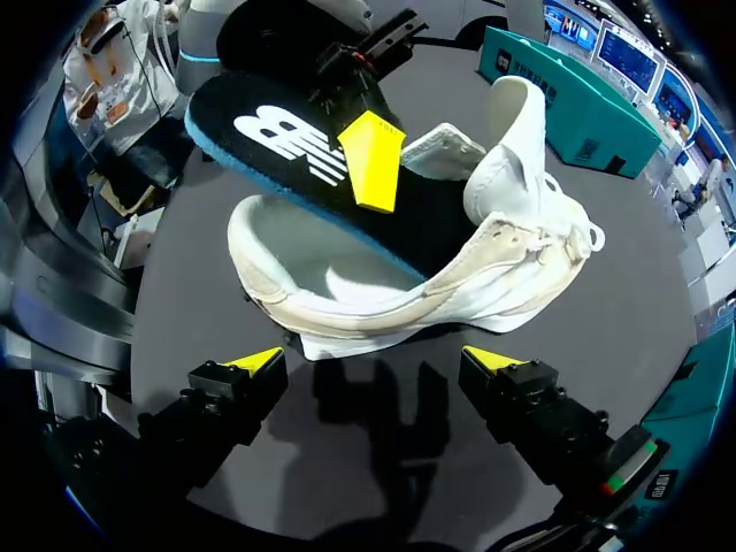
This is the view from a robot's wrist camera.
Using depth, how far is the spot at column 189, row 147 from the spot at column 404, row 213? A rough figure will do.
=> 47 cm
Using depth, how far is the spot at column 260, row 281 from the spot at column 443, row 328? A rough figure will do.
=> 14 cm
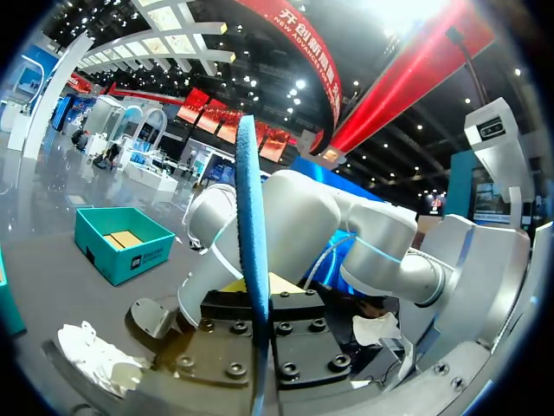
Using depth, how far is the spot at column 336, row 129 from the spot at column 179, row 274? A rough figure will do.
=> 650 cm
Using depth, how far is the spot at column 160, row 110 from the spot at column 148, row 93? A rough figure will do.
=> 278 cm
